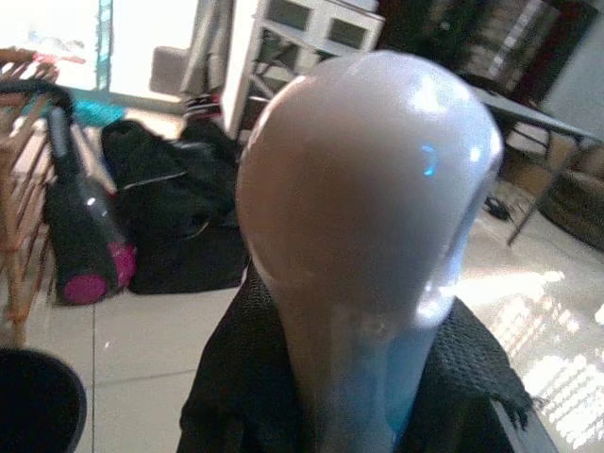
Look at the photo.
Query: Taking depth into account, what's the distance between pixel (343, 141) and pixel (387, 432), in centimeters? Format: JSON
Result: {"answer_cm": 4.4}
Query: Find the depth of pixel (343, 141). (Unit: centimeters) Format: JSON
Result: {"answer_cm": 4.5}
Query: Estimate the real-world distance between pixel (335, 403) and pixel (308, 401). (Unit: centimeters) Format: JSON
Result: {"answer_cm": 0.4}
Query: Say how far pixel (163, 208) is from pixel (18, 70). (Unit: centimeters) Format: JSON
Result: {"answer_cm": 44.7}
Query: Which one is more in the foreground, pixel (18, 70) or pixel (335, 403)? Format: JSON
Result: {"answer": "pixel (335, 403)"}
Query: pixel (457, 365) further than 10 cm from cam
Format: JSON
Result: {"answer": false}
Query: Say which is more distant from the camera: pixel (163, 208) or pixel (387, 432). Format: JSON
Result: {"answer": "pixel (163, 208)"}
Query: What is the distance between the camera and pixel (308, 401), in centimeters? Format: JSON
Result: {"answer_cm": 5.8}
